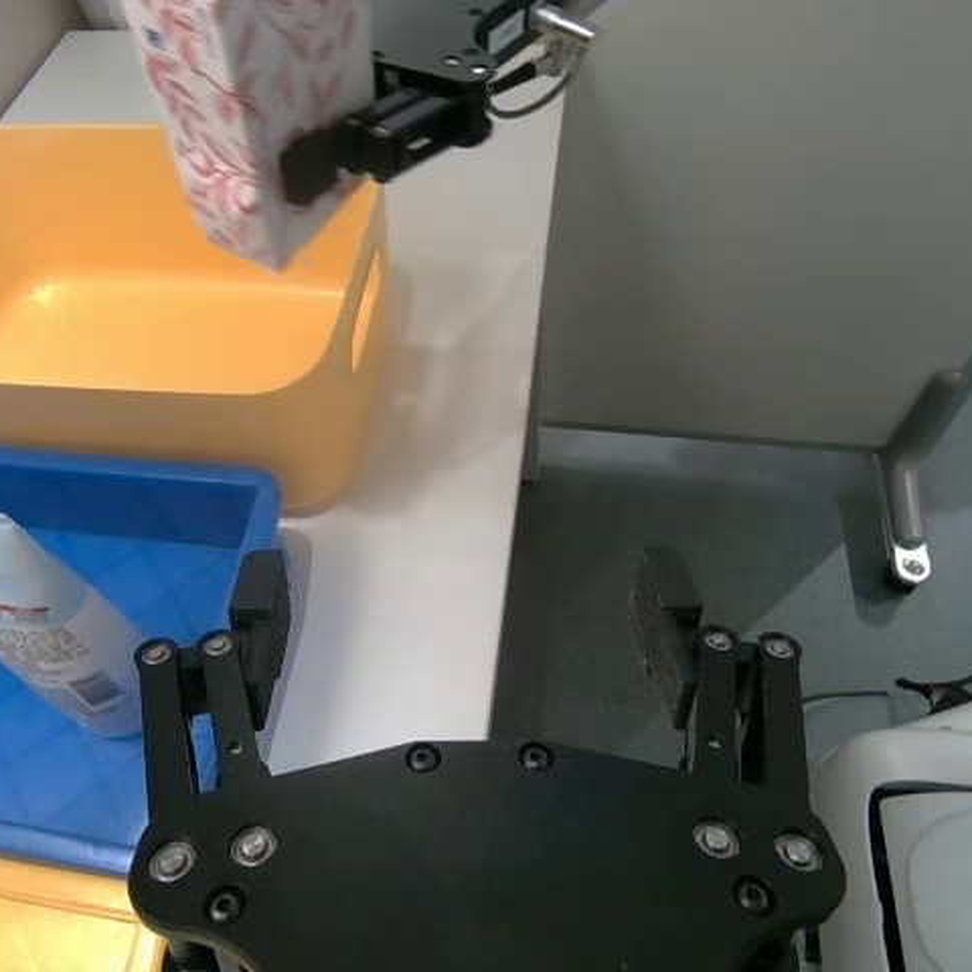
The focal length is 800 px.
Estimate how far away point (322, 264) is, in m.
0.50
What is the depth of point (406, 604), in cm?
43.1
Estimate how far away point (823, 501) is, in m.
1.37
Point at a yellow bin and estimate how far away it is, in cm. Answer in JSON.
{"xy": [92, 343], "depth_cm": 49.7}
